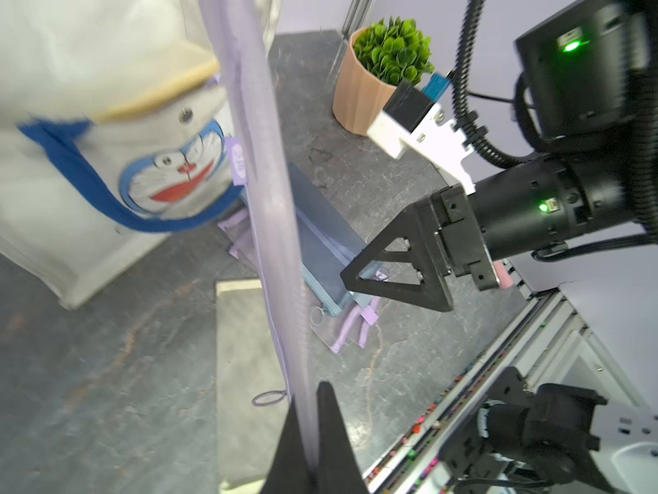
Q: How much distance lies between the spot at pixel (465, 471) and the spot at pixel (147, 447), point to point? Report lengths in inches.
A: It's about 15.3 in.
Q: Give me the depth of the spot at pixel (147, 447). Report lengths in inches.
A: The camera is 10.9 in from the spot at pixel (147, 447).
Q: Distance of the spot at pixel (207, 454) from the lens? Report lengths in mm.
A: Around 293 mm.
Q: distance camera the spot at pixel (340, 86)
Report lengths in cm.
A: Estimated at 48.9 cm.
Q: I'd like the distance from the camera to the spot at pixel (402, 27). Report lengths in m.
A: It's about 0.447 m away.
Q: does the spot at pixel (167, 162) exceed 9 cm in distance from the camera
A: yes
